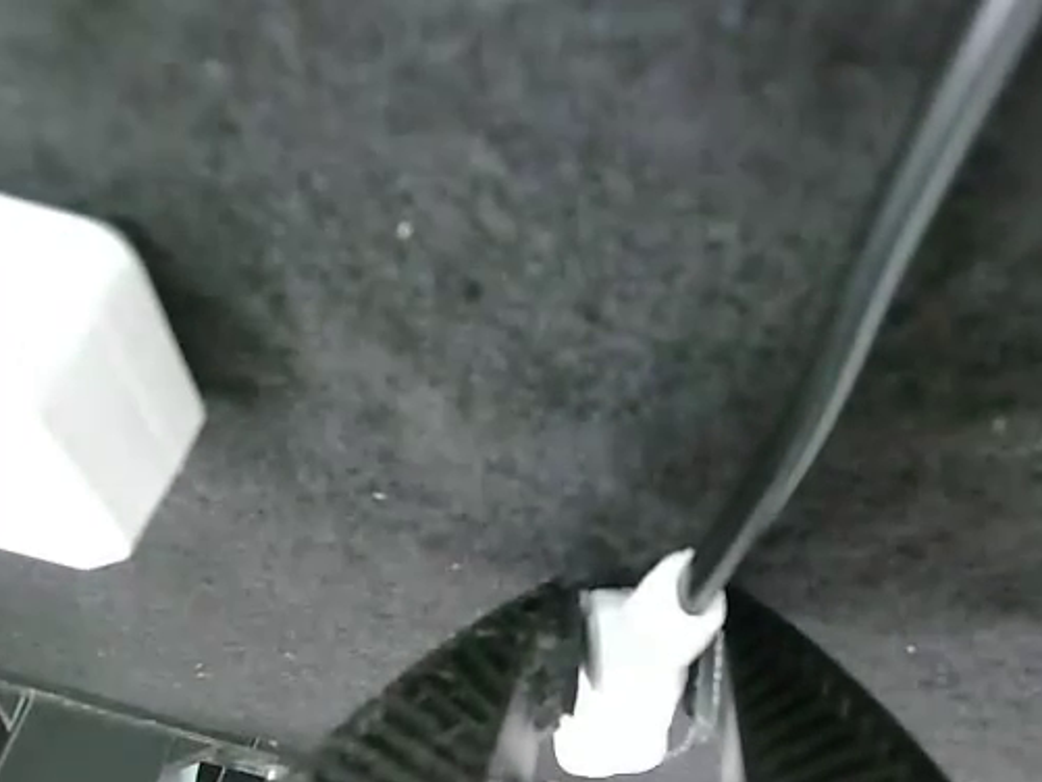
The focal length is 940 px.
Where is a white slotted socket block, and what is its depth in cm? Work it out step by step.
Location: (98, 414)
Opposite edges: (96, 223), (96, 566)
Span in pixels = 566 - 223 = 343 px
Actual span: about 3.1 cm
Depth = focal length * actual span / span in pixels = 940 * 3.1 / 343 = 8.5 cm
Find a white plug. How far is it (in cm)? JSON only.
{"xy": [647, 639], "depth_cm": 11.6}
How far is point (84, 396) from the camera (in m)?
0.07
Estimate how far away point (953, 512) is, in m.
0.09
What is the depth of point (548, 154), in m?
0.07
